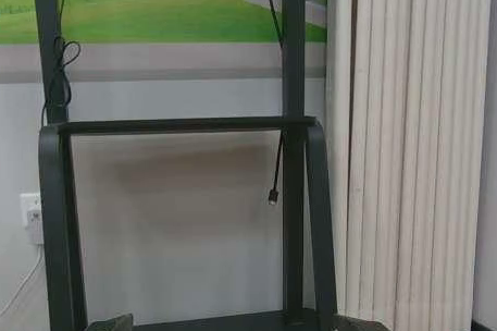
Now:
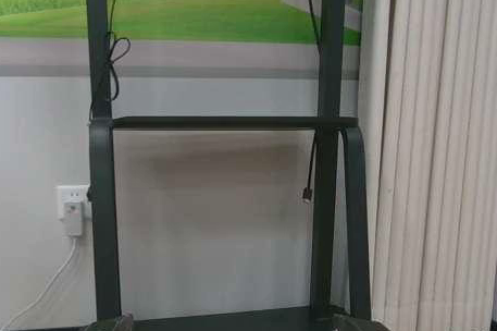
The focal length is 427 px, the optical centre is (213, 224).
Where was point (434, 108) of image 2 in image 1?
[402, 104]
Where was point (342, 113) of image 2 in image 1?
[307, 112]
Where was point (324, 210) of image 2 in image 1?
[293, 212]
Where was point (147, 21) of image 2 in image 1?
[105, 24]
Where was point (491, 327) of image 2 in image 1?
[471, 328]
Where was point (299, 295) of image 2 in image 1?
[273, 299]
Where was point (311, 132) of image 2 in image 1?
[277, 132]
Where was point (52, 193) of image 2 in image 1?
[16, 202]
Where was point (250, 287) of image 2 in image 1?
[223, 292]
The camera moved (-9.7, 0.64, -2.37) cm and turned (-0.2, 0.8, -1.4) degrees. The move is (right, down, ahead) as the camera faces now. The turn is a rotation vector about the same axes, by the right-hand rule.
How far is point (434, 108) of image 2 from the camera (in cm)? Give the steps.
Same point in image 1: (402, 104)
Lens distortion: small
Without the rotation = (402, 104) rotated by (0.2, -0.8, 1.4) degrees = (398, 108)
Disparity in x = 398 - 434 = -36 px
Pixels from centre = 398 - 213 = 185 px
Depth = (focal length * move right - pixels from centre * move ahead) / disparity = (427 * (-9.7) - 185 * (-2.37)) / (-36) = (-4141.9 - (-438.45)) / (-36) = -3703.45 / (-36) = 102.9 cm
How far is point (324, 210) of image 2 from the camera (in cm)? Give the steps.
Same point in image 1: (293, 212)
Lens distortion: small
Without the rotation = (293, 212) rotated by (0.2, -0.8, 1.4) degrees = (287, 212)
Disparity in x = 287 - 324 = -37 px
Pixels from centre = 287 - 213 = 74 px
Depth = (focal length * move right - pixels from centre * move ahead) / disparity = (427 * (-9.7) - 74 * (-2.37)) / (-37) = (-4141.9 - (-175.38)) / (-37) = -3966.52 / (-37) = 107.2 cm
